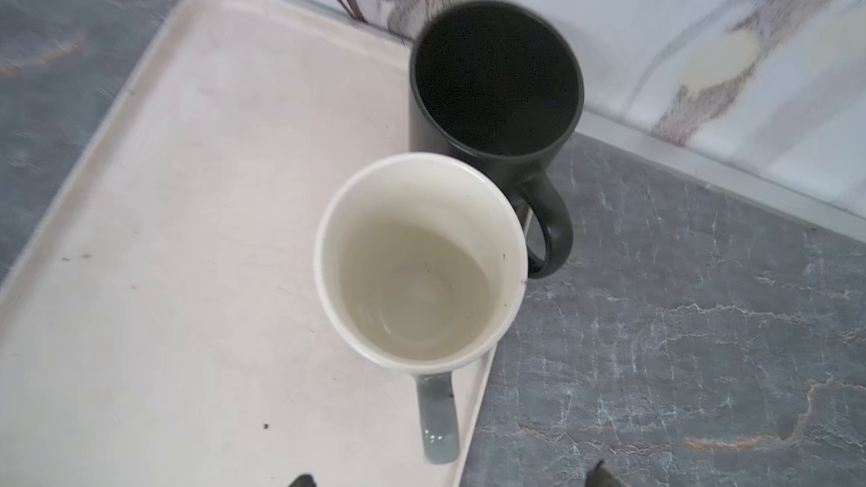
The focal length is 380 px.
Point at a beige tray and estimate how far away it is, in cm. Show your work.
Location: (157, 381)
Edge pixels: (9, 276), (478, 406)
Span in the image = √((478 − 9)² + (406 − 276)²) = 487 px
Physical span ≈ 27.4 cm
Depth = focal length × physical span / span in the image = 380 × 27.4 / 487 = 21.4 cm
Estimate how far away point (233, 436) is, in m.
0.214
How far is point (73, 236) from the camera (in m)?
0.227
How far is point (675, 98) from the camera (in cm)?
28.9
